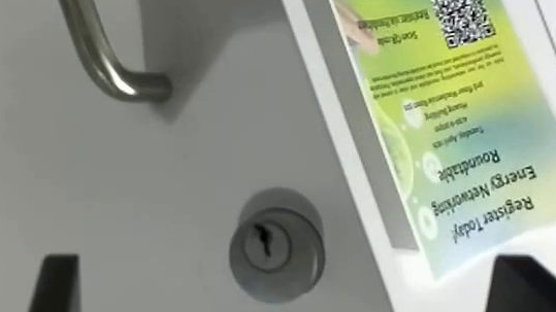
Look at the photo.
Along the viewing direction, how far away is the lock seen at <272, 252>, in m?
Answer:
About 0.183 m from the camera.
Along the viewing direction, how far away is the spot at <196, 296>, in m?
Answer:
About 0.194 m from the camera.
Along the viewing direction, how far away is the spot at <214, 230>, in m?
Answer:
About 0.191 m from the camera.
